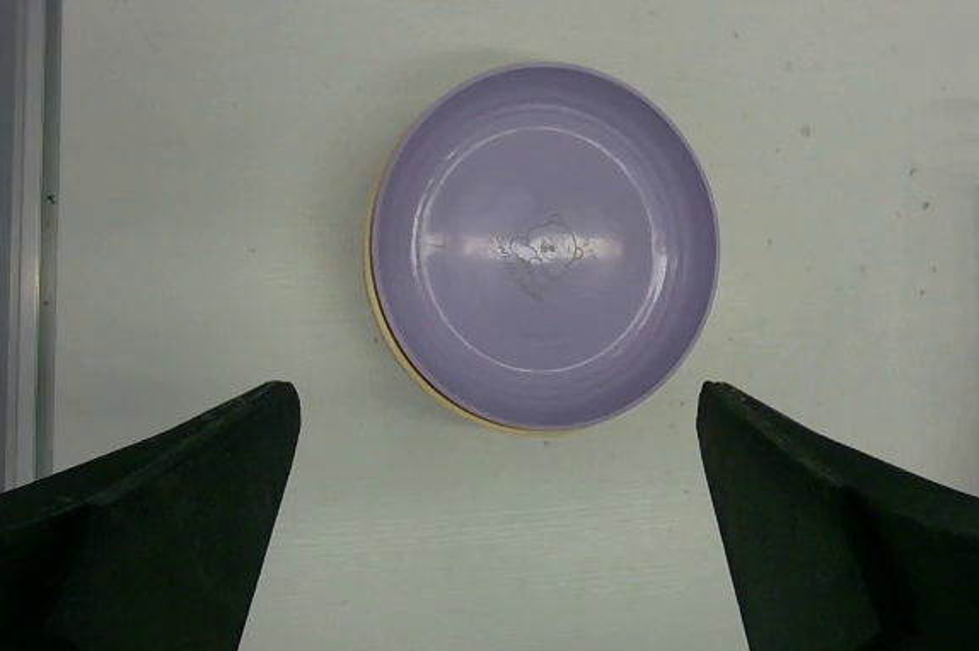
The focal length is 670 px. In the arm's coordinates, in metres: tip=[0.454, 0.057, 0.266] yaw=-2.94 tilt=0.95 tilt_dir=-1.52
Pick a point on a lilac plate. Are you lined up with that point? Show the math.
Lilac plate: at (544, 224)
Where the gripper would land if lowered vertically: (433, 371)
Offset right in the image ≈ 0.065 m
Offset up in the image ≈ 0.085 m
Image right, in the arm's axes = (cos(yaw), sin(yaw)) = (cos(-2.94), sin(-2.94)) = (-0.980, -0.200)
Image up, in the arm's axes = (-sin(yaw), cos(yaw)) = (0.200, -0.980)
Move = offset right * image right + offset up * image up = 0.065 * (-0.980, -0.200) + 0.085 * (0.200, -0.980) = (-0.047, -0.096) m
Target = tip + move = (0.454, 0.057) + (-0.047, -0.096) = (0.407, -0.039) m
Distance to move = sqrt((-0.047)^2 + (-0.096)^2) = 0.107 m
Lined up (within 0.02 m)? 0.107 >= 0.02, so no
